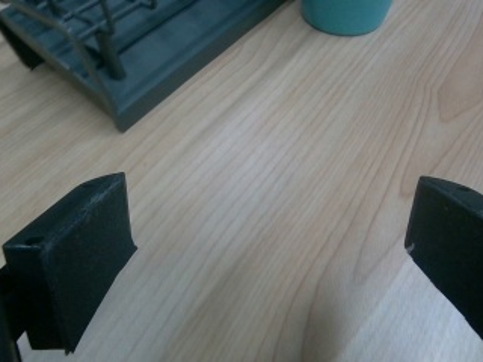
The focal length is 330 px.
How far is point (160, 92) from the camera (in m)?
0.19
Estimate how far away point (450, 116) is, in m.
0.18
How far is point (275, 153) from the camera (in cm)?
17.0
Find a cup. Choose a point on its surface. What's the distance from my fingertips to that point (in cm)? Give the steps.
Where the fingertips would meet: pixel (266, 203), depth ≈ 11.4 cm
Cup: pixel (338, 17), depth ≈ 21.3 cm
Ahead = object depth - fingertip depth = 21.3 - 11.4 = 9.9 cm
Right of the fingertips ≈ 5.6 cm
Down from the fingertips ≈ -11.5 cm
Straight-line distance = √(ahead² + right² + down²) = √(9.9² + 5.6² + (-11.5)²) = 16.2 cm
